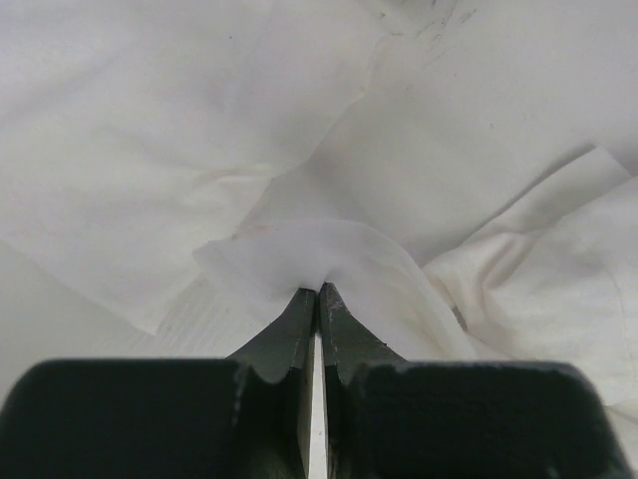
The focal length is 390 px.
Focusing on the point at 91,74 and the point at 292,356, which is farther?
the point at 91,74

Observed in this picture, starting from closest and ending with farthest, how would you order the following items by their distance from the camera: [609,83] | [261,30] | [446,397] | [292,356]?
1. [446,397]
2. [292,356]
3. [261,30]
4. [609,83]

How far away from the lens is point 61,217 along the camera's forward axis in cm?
21.4

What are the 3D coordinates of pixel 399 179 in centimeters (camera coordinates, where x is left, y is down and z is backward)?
(-4.4, -3.8, -22.1)

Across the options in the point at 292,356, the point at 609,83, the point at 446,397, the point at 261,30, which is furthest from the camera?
the point at 609,83

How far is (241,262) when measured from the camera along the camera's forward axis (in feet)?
0.54

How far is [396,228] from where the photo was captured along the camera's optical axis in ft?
0.73

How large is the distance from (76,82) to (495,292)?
250mm

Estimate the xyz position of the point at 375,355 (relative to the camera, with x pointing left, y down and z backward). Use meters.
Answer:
(-0.011, 0.023, -0.080)

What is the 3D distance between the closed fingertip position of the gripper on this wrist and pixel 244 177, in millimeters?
86

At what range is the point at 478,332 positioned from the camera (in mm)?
227

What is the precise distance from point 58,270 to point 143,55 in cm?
13.1

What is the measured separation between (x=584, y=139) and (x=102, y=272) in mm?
282

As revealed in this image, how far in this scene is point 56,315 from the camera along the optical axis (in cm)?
23.2

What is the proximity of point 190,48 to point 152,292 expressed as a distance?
5.17 inches

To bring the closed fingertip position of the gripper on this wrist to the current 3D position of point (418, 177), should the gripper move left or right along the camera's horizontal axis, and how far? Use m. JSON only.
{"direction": "right", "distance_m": 0.056}

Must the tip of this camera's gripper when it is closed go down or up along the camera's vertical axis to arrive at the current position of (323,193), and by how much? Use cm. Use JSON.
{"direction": "up", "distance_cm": 4.7}

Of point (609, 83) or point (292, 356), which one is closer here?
point (292, 356)

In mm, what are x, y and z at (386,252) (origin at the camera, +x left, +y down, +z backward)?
(-29, 3, -174)

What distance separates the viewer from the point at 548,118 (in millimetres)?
216

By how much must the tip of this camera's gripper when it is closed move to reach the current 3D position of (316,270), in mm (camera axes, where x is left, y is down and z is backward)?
(0, -7, -6)

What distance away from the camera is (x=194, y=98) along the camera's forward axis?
0.20 m

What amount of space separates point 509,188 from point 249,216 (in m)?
0.15

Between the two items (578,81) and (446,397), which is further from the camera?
(578,81)

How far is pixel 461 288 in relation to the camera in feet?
0.73

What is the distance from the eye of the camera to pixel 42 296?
0.23 metres

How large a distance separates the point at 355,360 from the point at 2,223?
0.767 ft
